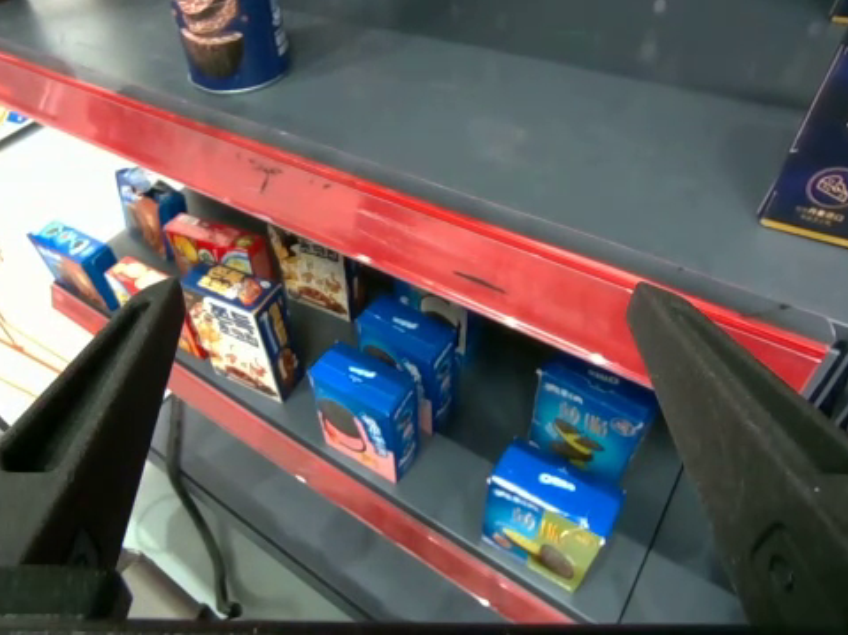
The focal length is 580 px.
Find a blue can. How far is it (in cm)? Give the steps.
Position in the image: (232, 32)
Edge pixels: (183, 45), (287, 45)
Apparent span = 287 - 183 = 104 px
True span ≈ 6.3 cm
Depth = focal length · true span / apparent span = 580 · 6.3 / 104 = 35.1 cm
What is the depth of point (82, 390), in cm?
8.9
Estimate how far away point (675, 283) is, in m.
0.230
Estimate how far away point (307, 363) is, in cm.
72.7
